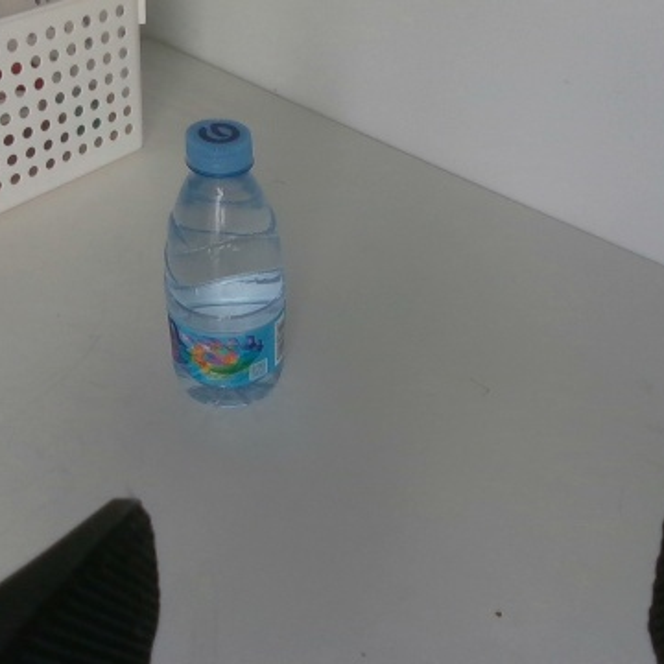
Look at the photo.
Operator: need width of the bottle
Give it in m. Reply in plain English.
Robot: roughly 0.059 metres
